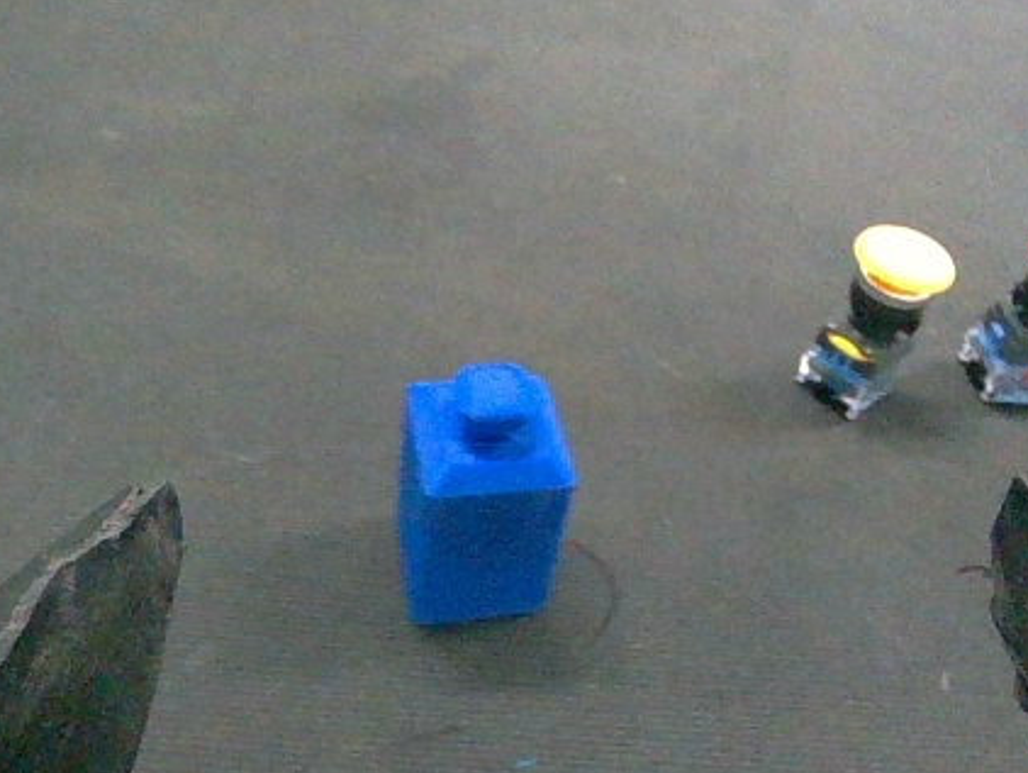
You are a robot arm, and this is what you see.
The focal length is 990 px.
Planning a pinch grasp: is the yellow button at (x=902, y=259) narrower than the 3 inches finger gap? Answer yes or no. Yes.
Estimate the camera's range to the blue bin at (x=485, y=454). 11.5 inches.
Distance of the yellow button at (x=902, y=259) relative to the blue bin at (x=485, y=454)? 7.9 inches.
